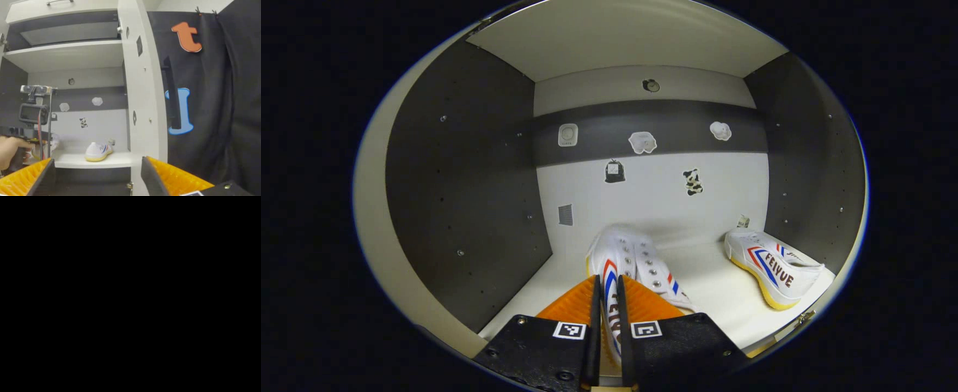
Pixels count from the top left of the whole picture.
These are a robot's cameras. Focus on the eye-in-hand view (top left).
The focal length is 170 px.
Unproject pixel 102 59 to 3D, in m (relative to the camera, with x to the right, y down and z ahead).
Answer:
(-0.119, -0.196, 0.702)

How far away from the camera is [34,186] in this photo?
8.5 cm

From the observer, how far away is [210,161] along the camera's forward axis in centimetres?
97.2

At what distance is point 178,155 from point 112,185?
51.9 centimetres

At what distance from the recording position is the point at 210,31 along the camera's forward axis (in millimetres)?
1075

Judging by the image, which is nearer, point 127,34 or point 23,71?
point 127,34

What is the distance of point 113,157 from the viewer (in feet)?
1.805

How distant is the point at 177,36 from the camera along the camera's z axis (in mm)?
1089

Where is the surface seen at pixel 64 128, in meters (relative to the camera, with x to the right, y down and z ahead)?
(-0.312, 0.170, 0.725)

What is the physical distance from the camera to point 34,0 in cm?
54.9

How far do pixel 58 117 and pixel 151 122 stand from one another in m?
0.606

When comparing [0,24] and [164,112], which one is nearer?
[164,112]

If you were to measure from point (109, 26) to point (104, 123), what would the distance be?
526 millimetres

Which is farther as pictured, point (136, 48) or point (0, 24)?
point (0, 24)

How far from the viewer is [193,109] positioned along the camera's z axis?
1.013 m

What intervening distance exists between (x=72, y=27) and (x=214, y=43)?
39.27 inches

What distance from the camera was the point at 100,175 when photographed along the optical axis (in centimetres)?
67.4
